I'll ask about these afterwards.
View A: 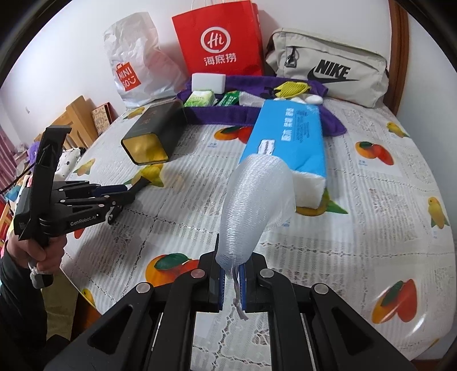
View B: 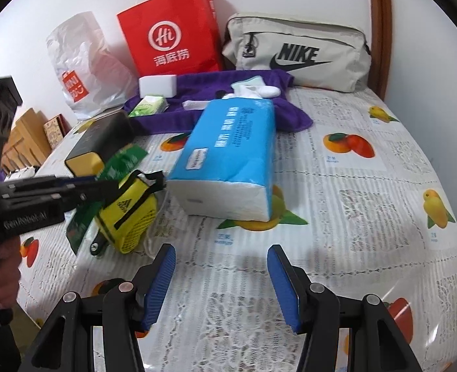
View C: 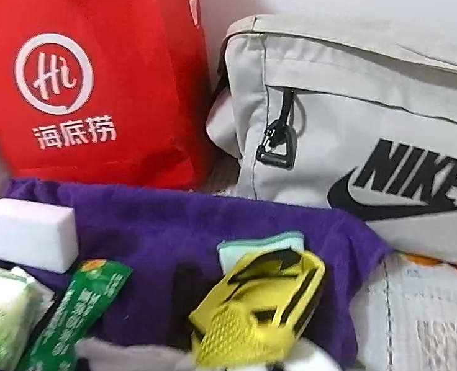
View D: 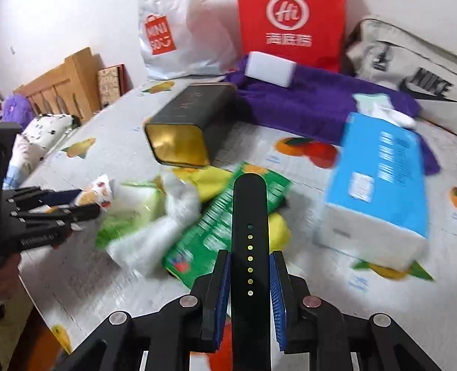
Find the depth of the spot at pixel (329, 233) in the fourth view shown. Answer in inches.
6.7 inches
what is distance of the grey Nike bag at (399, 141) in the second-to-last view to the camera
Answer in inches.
10.6 inches
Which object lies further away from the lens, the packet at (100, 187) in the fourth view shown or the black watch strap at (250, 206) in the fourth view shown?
the packet
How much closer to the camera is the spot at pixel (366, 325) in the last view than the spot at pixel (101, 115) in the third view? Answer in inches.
11.3 inches
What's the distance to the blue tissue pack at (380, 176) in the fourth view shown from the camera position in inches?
6.2 inches
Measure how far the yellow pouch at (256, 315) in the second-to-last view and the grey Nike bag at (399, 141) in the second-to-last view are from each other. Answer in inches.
6.8 inches
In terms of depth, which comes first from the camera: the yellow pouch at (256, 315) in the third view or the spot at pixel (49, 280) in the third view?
the yellow pouch at (256, 315) in the third view
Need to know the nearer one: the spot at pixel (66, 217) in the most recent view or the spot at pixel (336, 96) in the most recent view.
the spot at pixel (66, 217) in the most recent view
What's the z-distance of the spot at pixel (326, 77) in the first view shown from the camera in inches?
12.7 inches
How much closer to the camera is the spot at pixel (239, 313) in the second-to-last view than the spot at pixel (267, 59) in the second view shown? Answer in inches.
7.5 inches
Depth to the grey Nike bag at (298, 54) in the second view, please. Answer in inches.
13.8 inches
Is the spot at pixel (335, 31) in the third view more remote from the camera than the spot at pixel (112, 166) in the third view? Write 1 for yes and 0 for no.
0
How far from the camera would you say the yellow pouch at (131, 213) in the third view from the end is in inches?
7.0 inches
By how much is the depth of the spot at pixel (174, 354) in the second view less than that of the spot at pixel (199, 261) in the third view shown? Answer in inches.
7.8 inches
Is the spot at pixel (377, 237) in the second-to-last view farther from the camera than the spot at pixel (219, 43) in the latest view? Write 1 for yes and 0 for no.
0
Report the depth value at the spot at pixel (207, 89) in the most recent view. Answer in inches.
11.8 inches
